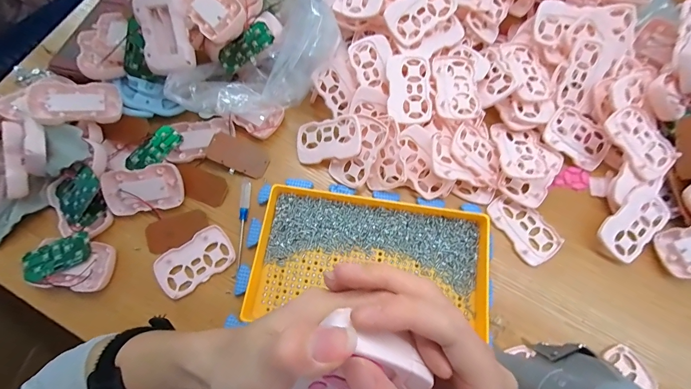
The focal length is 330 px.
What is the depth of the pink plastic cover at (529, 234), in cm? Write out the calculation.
Opposite edges: (496, 197), (550, 258)
Actual size ≈ 9.9 cm
Size in pixels = √((550 - 496)² + (258 - 197)²) = 81 px
Depth = focal length × actual size / size in pixels = 330 × 9.9 / 81 = 40.3 cm
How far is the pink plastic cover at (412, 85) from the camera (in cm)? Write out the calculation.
Opposite edges: (407, 55), (409, 124)
Actual size ≈ 8.5 cm
Size in pixels = √((409 - 407)² + (124 - 55)²) = 69 px
Depth = focal length × actual size / size in pixels = 330 × 8.5 / 69 = 40.7 cm
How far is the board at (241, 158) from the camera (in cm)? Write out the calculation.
Opposite edges: (210, 142), (267, 167)
Actual size ≈ 8.0 cm
Size in pixels = √((267 - 210)² + (167 - 142)²) = 62 px
Depth = focal length × actual size / size in pixels = 330 × 8.0 / 62 = 42.6 cm
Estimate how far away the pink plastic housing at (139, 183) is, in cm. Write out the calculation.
Opposite edges: (103, 195), (183, 183)
Actual size ≈ 9.9 cm
Size in pixels = √((183 - 103)² + (195 - 183)²) = 81 px
Depth = focal length × actual size / size in pixels = 330 × 9.9 / 81 = 40.3 cm
